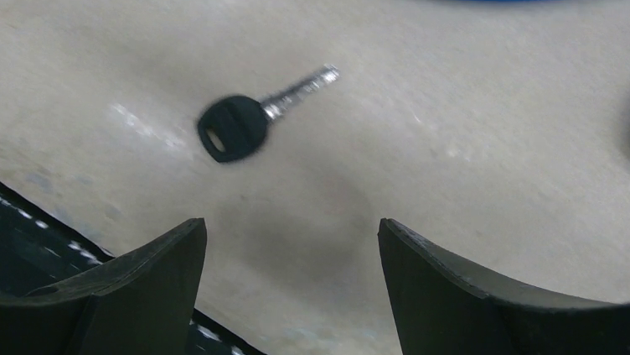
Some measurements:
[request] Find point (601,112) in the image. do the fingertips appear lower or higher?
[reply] lower
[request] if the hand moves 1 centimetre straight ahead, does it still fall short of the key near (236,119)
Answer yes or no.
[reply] yes
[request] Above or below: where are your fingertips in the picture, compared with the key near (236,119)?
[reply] below
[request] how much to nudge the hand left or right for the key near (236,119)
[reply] 2.3 centimetres to the left
